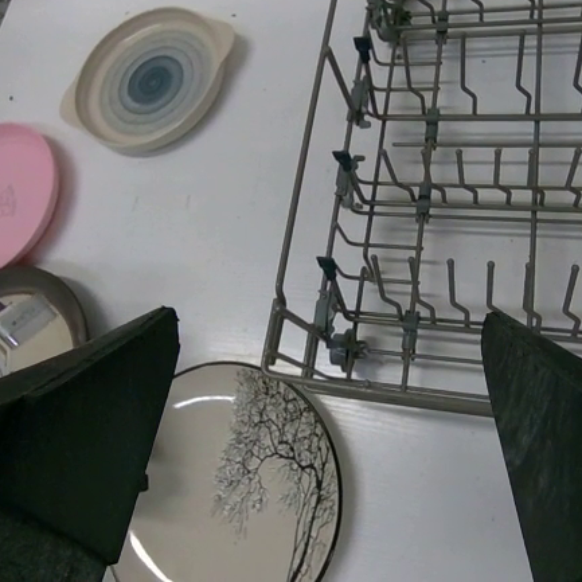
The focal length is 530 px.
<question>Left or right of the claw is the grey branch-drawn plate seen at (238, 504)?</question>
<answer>left</answer>
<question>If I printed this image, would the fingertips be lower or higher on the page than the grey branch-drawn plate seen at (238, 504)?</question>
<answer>higher</answer>
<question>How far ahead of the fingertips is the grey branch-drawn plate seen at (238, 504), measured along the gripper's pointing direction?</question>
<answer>~0.041 m</answer>
